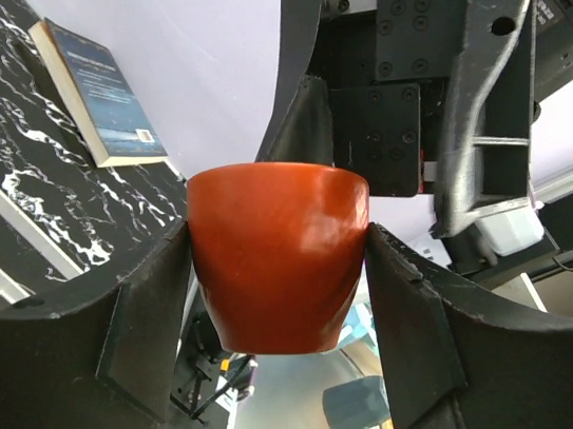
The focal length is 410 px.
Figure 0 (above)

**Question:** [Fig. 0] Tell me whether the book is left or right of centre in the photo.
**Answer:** left

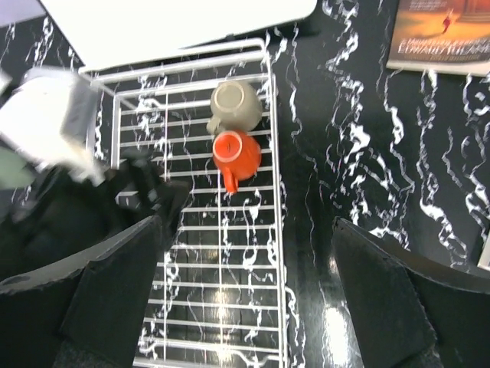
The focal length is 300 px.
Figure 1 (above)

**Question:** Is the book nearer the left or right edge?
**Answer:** right

